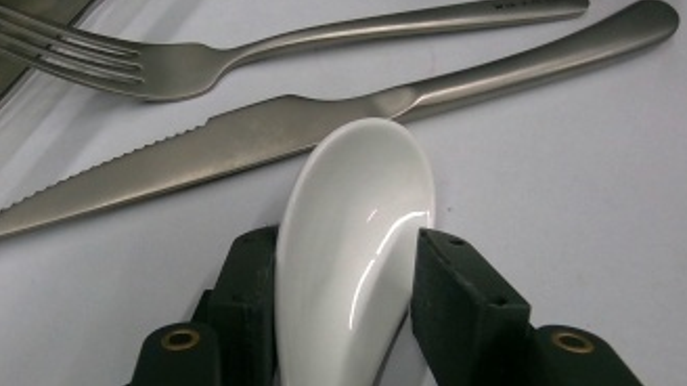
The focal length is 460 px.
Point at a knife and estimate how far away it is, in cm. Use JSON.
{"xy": [254, 137], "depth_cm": 13.0}
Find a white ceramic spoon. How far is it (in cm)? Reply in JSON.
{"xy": [361, 200], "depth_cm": 9.8}
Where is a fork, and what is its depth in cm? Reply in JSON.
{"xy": [145, 72], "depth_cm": 13.9}
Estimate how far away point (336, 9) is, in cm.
15.8
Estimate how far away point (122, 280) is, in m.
0.114
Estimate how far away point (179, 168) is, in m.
0.125
